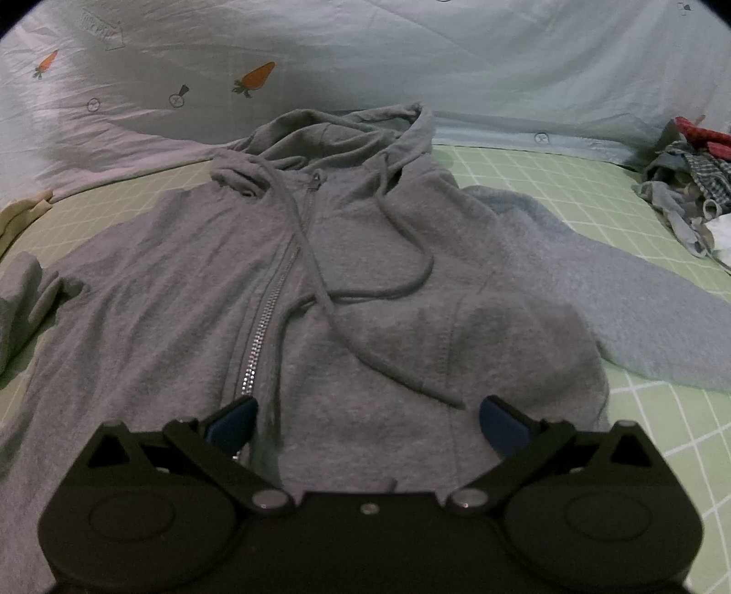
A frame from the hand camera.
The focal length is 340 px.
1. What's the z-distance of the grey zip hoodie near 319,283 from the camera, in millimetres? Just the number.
190
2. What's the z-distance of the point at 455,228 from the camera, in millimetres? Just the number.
235
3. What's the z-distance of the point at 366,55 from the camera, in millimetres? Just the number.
344
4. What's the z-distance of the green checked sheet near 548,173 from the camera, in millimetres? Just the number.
382
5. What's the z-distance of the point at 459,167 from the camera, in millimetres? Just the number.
374
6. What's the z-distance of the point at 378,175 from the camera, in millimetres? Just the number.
286
